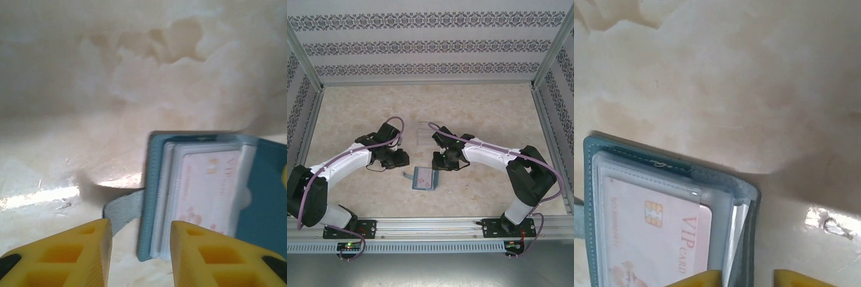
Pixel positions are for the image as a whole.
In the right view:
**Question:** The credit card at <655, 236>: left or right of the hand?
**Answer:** left

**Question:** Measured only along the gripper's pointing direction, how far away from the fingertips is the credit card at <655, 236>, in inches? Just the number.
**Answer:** 1.5

